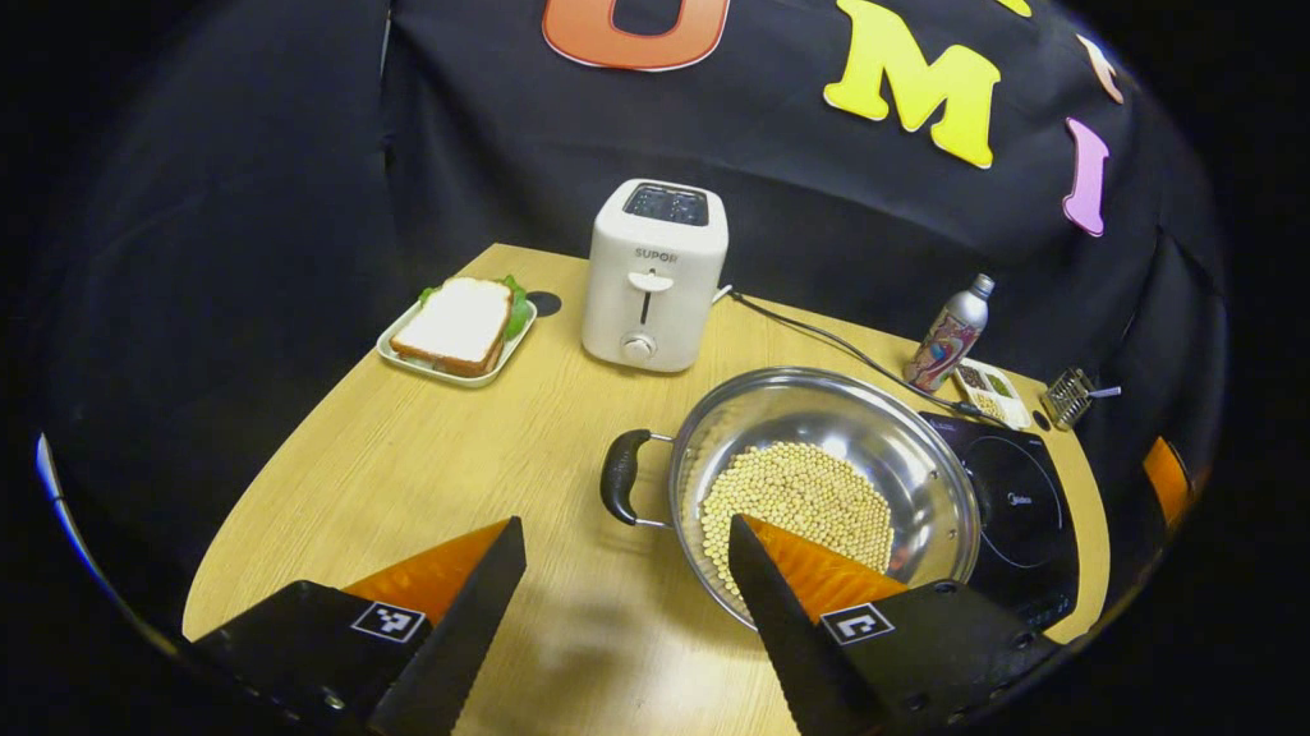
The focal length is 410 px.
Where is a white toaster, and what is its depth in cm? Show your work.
Pixel: (661, 221)
Edge pixels: (589, 262), (717, 287)
Apparent size = sqrt((717 - 589)^2 + (287 - 262)^2) = 130 px
Real size ≈ 11.7 cm
Distance from the camera = focal length * real size / apparent size = 410 * 11.7 / 130 = 36.9 cm
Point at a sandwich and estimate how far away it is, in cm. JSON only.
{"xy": [451, 336], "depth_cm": 36.2}
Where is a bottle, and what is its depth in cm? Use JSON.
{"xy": [963, 317], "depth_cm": 38.3}
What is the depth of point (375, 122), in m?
0.463
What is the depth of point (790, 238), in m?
0.625
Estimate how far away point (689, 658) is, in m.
0.199
